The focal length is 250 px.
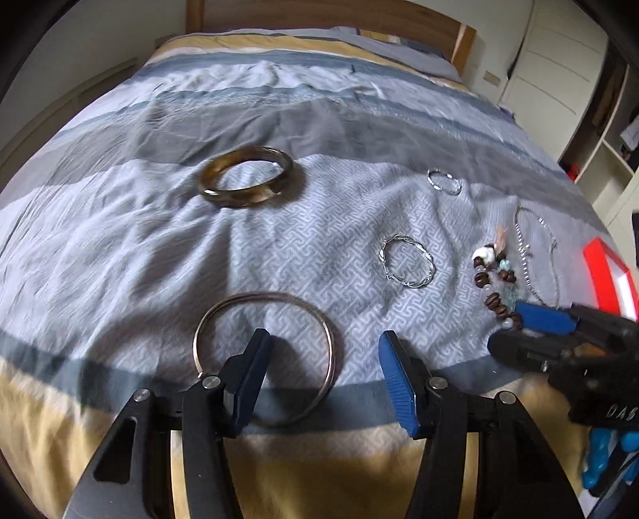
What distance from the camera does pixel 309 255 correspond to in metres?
0.14

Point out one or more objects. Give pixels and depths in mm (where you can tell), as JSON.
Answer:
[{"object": "thin silver bangle", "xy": [329, 343]}, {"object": "brown bangle", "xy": [239, 197]}, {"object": "wooden headboard", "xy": [319, 15]}, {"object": "grey-blue bedspread", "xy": [119, 239], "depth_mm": 120}, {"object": "red-rimmed box", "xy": [599, 272]}]

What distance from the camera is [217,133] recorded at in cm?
21.3

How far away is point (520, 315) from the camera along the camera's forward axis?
0.13m

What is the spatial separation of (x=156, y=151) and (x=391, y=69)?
37.61 inches

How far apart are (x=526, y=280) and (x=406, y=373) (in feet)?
0.56

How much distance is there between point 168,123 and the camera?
218 millimetres

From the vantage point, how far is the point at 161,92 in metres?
0.30

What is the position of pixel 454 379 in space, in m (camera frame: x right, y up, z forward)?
(0.070, -0.057, 0.110)

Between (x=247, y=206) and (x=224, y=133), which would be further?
(x=224, y=133)

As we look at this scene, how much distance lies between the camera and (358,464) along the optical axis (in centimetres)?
8.3

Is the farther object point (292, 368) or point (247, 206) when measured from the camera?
point (247, 206)

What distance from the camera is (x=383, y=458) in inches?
3.36

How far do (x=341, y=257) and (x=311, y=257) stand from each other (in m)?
0.02

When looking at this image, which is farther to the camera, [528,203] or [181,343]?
[528,203]

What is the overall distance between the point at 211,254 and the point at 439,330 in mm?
134

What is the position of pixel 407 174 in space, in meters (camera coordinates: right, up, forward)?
(0.077, 0.091, 0.207)

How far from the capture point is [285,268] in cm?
13.4
